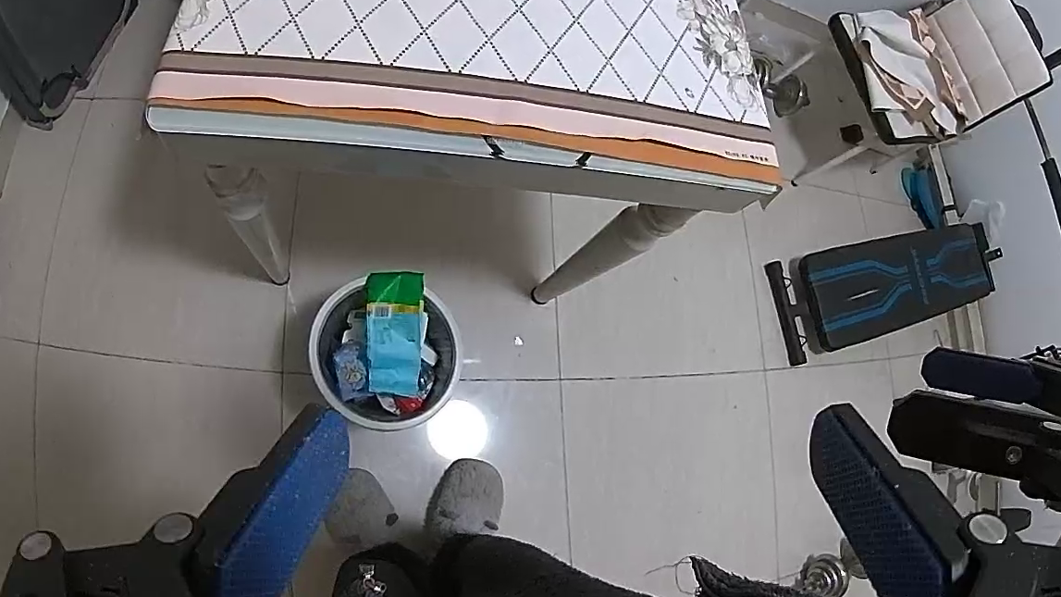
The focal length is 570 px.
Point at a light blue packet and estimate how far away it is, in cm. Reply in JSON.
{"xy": [395, 349], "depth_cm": 85.3}
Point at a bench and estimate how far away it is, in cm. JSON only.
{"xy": [886, 284], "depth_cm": 157.4}
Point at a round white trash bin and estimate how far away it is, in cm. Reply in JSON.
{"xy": [320, 354], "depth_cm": 82.4}
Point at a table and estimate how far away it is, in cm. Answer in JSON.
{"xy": [470, 114], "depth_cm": 51.8}
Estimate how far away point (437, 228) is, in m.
1.239
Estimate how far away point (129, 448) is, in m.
0.812
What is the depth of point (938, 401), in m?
0.128
